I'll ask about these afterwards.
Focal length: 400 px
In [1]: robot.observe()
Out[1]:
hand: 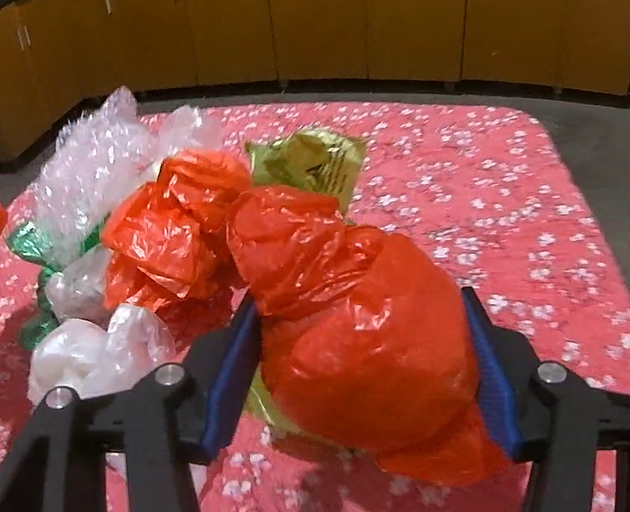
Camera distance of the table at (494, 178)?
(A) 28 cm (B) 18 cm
A

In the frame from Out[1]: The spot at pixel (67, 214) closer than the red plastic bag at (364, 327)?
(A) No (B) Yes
A

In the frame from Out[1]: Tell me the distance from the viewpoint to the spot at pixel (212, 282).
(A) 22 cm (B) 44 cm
A

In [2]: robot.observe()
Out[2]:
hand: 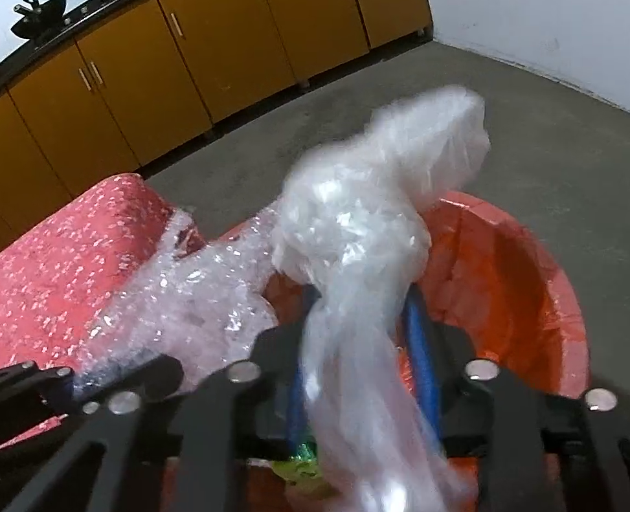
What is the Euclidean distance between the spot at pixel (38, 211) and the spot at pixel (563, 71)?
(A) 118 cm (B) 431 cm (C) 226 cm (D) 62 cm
C

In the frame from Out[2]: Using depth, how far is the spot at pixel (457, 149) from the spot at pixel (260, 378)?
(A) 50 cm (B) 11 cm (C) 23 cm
B

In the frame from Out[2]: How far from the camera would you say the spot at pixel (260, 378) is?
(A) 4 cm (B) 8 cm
B

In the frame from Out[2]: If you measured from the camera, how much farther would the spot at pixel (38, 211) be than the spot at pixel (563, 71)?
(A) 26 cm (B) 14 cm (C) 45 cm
C

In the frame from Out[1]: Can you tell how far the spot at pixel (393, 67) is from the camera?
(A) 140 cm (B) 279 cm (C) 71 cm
A

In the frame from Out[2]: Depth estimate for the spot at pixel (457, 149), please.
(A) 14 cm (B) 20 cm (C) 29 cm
A

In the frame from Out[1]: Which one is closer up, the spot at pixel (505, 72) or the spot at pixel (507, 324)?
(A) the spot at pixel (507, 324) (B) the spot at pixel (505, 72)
A

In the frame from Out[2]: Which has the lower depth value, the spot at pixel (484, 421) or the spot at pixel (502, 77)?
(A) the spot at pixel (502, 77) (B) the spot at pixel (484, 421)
B

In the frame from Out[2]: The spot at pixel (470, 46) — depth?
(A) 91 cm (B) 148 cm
B

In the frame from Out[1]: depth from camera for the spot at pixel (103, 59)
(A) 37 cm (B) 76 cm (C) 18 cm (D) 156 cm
D

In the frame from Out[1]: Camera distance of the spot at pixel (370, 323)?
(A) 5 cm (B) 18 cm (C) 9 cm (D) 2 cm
C

